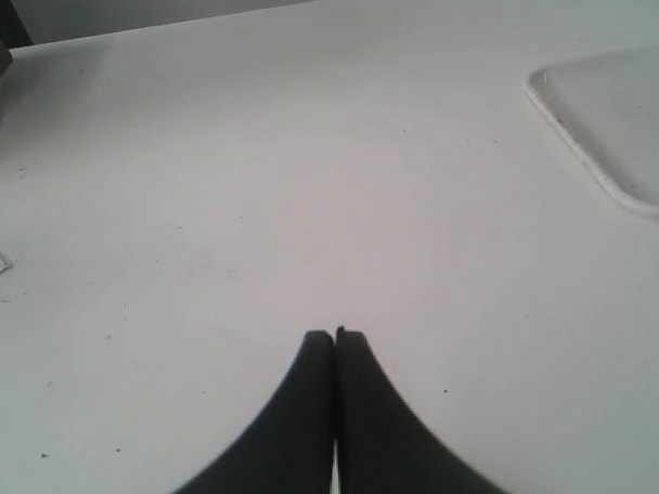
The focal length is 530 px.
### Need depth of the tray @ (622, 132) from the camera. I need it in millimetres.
385 mm.

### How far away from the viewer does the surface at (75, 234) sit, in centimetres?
I'd say 37.4 cm.

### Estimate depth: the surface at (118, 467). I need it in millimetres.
The camera is 245 mm from the surface at (118, 467).

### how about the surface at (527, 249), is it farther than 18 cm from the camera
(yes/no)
yes

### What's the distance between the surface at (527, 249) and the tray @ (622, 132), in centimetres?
Close to 14.6 cm.

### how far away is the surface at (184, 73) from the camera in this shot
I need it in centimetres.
Its depth is about 54.4 cm.

